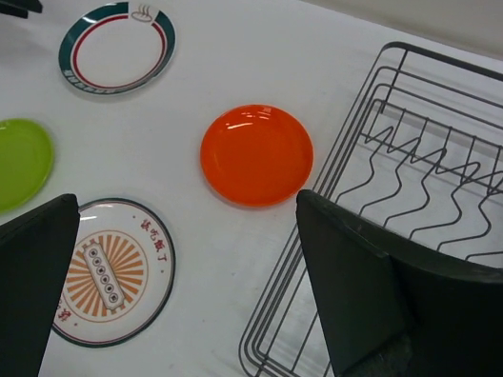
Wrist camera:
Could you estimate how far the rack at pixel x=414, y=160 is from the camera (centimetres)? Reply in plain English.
It's 49.6cm away.

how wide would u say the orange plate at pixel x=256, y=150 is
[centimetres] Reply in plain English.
Close to 15.1cm.

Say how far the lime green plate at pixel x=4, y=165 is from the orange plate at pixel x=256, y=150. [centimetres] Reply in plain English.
About 37.0cm, straight-line.

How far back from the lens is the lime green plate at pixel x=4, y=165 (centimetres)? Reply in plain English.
About 55.4cm.

